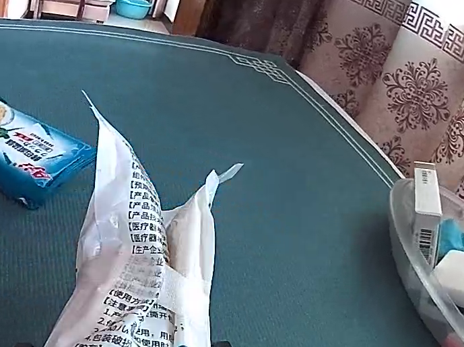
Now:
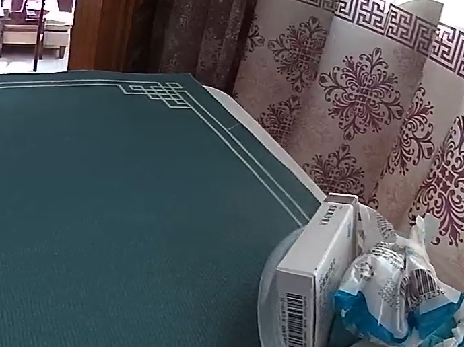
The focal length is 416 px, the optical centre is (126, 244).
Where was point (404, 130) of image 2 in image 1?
[452, 128]
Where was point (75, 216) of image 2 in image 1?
[239, 147]
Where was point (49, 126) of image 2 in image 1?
[189, 77]
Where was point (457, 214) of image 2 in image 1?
out of view
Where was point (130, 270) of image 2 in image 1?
[290, 191]
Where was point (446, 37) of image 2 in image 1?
out of view
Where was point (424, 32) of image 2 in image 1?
out of view
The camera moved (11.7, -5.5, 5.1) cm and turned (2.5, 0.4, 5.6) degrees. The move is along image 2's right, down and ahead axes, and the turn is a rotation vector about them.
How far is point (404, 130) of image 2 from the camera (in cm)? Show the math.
Match in image 1: (452, 128)
Lens distortion: too large to triangulate
Estimated depth: about 40.4 cm
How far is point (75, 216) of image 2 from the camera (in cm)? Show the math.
Match in image 1: (239, 147)
Lens distortion: too large to triangulate
Estimated depth: about 27.8 cm
